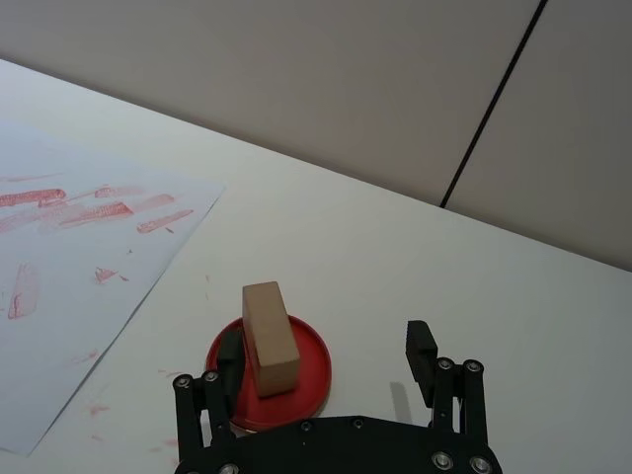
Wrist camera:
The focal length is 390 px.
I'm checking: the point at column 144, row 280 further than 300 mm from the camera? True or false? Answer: False.
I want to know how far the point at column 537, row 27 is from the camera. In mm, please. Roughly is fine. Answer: 292
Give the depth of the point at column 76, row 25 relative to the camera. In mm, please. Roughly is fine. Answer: 383
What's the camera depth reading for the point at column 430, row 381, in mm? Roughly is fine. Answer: 153
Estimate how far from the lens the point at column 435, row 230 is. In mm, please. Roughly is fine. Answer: 344
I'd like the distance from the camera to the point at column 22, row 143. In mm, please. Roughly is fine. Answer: 308
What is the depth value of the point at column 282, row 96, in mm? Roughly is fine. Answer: 369
